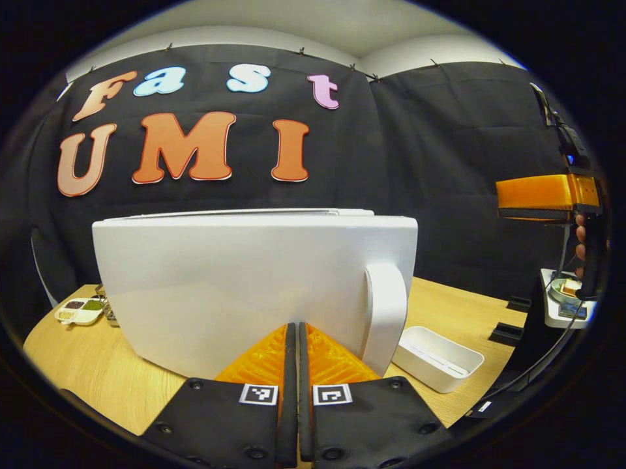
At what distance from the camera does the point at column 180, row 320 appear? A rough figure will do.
approximately 5 inches
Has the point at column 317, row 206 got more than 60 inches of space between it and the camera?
nope
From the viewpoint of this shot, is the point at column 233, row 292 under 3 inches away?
nope
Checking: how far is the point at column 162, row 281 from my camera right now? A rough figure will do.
approximately 5 inches
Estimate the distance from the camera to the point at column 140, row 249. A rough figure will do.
approximately 5 inches
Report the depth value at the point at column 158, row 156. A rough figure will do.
approximately 21 inches
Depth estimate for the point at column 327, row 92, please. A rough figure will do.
approximately 34 inches
